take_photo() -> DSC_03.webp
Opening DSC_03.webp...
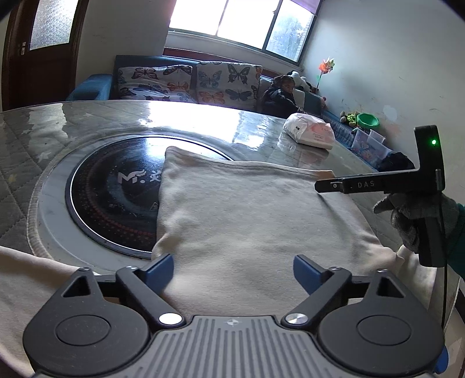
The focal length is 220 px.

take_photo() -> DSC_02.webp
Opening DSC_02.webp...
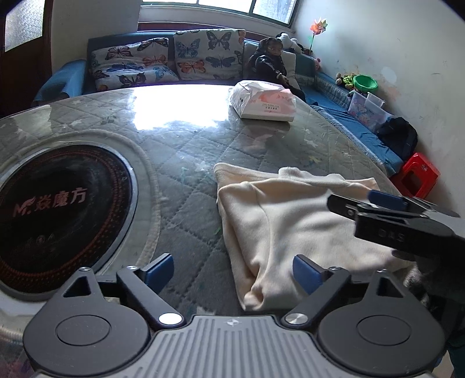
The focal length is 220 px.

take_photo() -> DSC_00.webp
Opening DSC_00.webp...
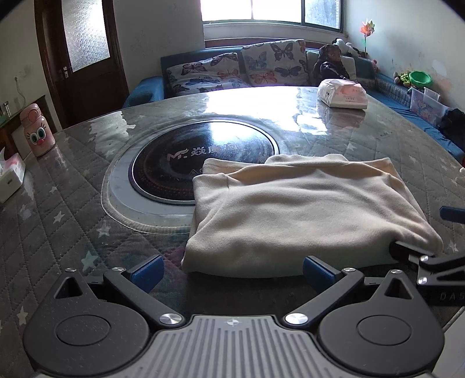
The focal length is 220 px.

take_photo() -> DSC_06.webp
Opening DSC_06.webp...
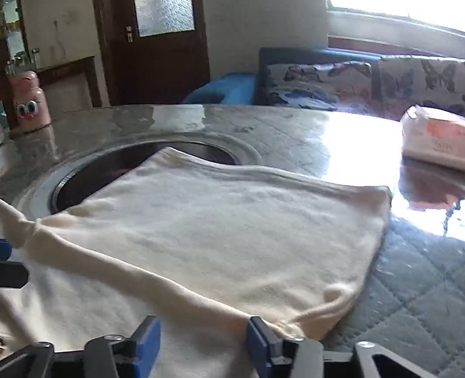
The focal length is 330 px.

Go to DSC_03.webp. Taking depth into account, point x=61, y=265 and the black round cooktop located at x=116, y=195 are 0.104 m apart.
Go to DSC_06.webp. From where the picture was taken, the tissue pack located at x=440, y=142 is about 0.374 m away.
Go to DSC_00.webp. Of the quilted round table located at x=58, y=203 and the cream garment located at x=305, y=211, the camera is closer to the cream garment.
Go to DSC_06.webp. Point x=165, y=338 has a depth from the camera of 0.165 m.
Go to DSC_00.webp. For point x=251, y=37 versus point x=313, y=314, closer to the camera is point x=313, y=314.
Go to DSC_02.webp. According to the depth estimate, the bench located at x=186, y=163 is 0.267 m from the camera.
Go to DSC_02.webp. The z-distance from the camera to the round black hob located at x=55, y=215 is 0.176 m.
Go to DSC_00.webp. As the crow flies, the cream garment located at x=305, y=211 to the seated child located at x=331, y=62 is 1.949 m.
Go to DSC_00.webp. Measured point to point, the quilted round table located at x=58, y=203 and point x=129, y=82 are 1.842 m apart.
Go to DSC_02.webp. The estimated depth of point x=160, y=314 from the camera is 0.062 m.
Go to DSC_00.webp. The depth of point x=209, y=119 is 0.418 m.
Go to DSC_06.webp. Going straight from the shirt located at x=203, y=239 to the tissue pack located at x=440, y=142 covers 0.345 m.
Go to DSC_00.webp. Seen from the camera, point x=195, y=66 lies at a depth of 1.459 m.
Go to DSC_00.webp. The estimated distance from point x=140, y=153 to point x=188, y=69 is 1.507 m.
